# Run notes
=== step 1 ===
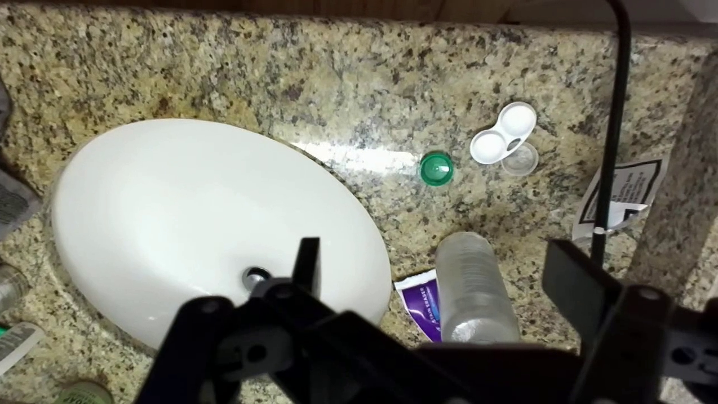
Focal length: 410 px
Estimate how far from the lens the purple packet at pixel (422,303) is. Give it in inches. around 16.9 in
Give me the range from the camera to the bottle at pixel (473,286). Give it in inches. around 12.6 in
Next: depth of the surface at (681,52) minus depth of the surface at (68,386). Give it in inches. around -10.9 in
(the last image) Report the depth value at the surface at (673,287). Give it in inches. around 12.9 in
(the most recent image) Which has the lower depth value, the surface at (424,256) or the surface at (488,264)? the surface at (488,264)
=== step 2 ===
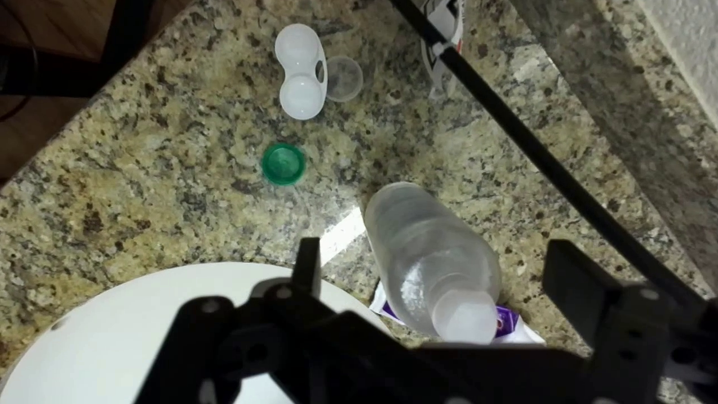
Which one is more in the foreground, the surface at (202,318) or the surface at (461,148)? the surface at (202,318)
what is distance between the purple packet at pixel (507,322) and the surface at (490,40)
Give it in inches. around 8.1 in
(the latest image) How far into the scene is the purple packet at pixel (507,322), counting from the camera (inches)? around 12.2 in
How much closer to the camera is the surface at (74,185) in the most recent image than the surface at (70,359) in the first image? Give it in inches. 10.9 in
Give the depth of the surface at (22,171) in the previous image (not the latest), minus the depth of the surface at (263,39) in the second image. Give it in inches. 7.3 in
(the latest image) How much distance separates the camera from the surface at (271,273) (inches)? around 12.6 in
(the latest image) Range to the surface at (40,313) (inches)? around 12.6 in
